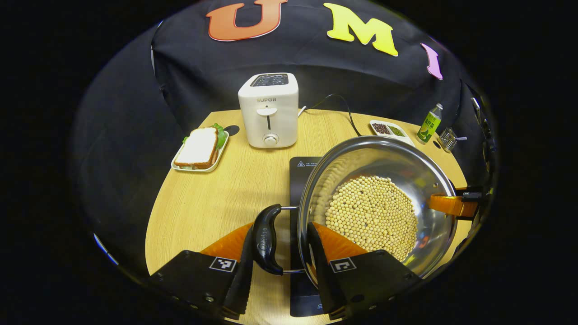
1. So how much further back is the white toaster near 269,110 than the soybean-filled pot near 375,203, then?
around 5.7 centimeters
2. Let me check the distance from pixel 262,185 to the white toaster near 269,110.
around 16.2 centimeters
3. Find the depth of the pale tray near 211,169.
around 28.8 centimeters
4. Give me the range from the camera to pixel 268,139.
around 30.6 centimeters
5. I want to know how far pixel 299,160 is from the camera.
around 26.6 centimeters
